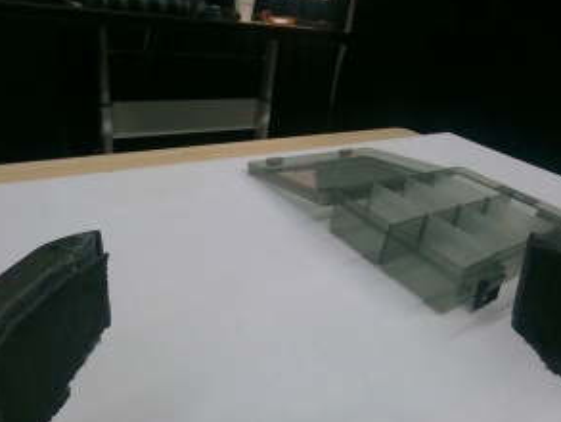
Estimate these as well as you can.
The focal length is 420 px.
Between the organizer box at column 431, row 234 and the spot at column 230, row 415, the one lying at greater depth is the organizer box at column 431, row 234.
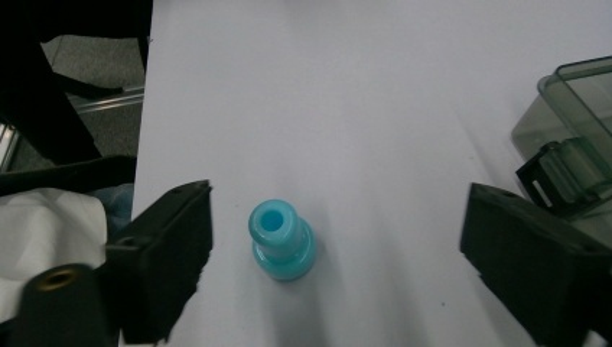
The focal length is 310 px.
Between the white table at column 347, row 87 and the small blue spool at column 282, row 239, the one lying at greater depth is the white table.
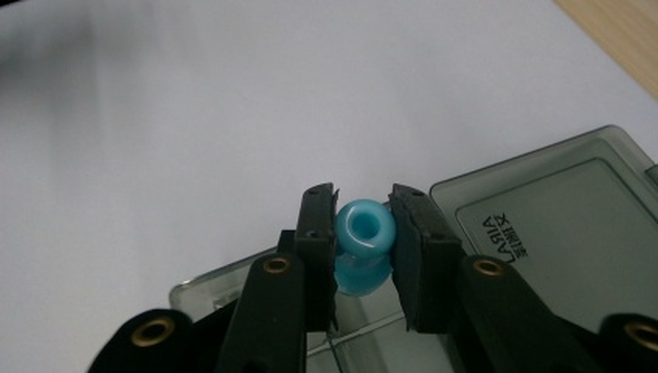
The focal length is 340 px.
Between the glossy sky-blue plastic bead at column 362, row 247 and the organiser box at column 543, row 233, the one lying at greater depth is the organiser box.
